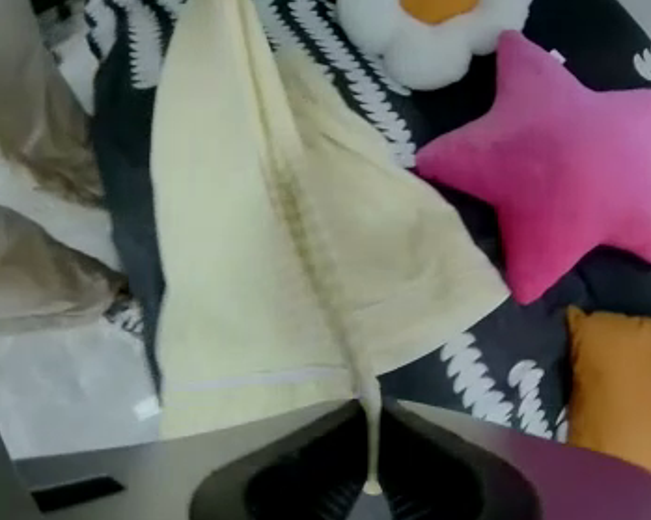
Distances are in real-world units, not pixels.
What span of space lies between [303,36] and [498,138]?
0.33 m

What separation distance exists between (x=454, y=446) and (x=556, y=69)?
0.41m

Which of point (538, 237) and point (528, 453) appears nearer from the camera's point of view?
point (528, 453)

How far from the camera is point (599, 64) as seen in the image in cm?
23.7

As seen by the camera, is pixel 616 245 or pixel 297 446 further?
pixel 616 245

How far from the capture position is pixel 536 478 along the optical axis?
0.138 feet

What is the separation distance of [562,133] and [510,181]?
0.277 feet

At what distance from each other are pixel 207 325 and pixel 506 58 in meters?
0.46

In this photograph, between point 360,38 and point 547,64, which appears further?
point 360,38

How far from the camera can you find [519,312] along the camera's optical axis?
12.89 inches

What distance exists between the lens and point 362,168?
317 millimetres

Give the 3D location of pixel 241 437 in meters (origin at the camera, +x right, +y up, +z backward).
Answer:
(-0.026, -0.052, -0.076)

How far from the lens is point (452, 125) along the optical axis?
37.3 cm

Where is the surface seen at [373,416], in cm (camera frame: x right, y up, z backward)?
(1.7, -6.0, -9.8)

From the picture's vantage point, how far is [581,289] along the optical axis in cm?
34.8

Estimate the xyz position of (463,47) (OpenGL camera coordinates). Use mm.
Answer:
(186, 307, -313)

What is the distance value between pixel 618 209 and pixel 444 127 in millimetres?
264

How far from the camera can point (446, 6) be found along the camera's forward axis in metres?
0.30

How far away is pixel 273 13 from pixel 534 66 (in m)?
0.40

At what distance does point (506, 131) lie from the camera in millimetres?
277

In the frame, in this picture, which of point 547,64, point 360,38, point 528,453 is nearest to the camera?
point 528,453

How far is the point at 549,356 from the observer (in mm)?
316

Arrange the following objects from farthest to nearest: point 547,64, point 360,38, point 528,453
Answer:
point 360,38
point 547,64
point 528,453
